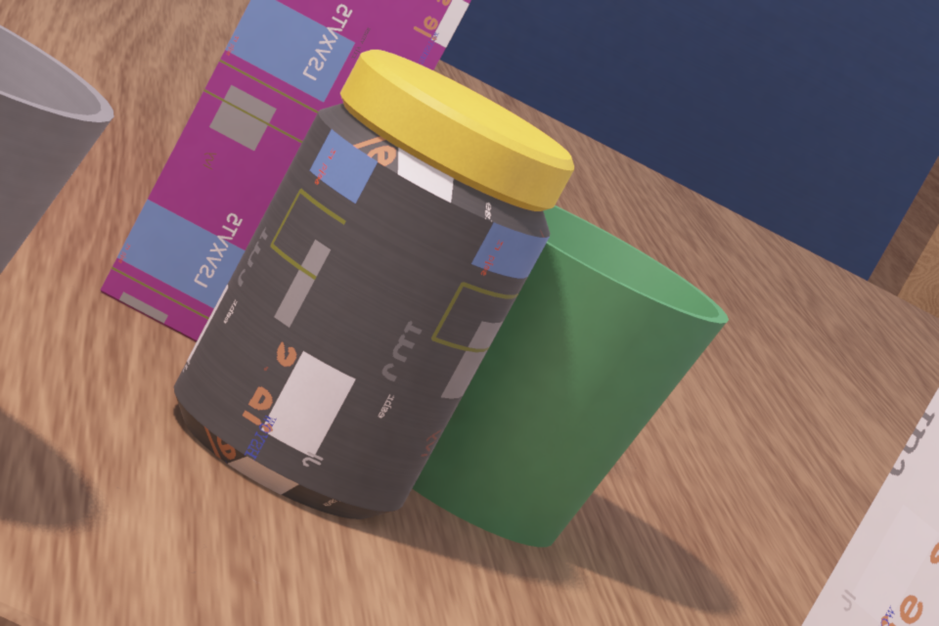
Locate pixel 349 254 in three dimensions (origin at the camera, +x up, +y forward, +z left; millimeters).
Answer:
(14, 775, 30)

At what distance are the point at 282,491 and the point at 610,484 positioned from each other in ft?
0.76

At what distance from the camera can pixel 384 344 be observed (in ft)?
2.55

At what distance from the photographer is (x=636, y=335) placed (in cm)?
84.4

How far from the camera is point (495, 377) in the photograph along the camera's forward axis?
85.0 centimetres

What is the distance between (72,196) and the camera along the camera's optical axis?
0.99 meters

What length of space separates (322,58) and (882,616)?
9.16 inches

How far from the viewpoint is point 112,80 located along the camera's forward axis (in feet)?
4.03

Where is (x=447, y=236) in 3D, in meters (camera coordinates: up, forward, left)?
(0.019, 0.773, 0.005)

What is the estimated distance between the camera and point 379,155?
2.539 feet

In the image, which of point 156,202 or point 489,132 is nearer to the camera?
point 489,132

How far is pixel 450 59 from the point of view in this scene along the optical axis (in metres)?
3.40

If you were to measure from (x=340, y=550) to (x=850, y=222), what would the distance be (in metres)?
2.92

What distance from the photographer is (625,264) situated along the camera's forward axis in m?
0.91

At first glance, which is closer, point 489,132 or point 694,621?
point 489,132

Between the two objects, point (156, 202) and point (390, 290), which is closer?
point (390, 290)

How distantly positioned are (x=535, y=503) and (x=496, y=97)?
0.99 meters
